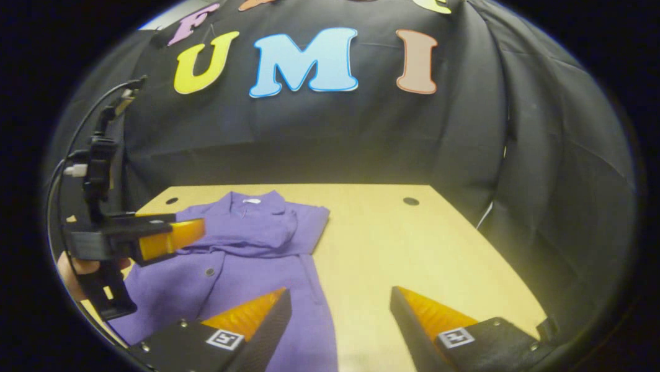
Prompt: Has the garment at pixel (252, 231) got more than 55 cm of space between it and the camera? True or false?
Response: False

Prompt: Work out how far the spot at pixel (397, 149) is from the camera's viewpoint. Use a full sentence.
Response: Judging by eye, the spot at pixel (397, 149) is 65.5 cm from the camera.

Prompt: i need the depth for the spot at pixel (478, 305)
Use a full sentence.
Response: The distance between the lens and the spot at pixel (478, 305) is 19.9 cm.

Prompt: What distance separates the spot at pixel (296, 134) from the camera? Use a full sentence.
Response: From the lens, the spot at pixel (296, 134) is about 62.9 cm away.

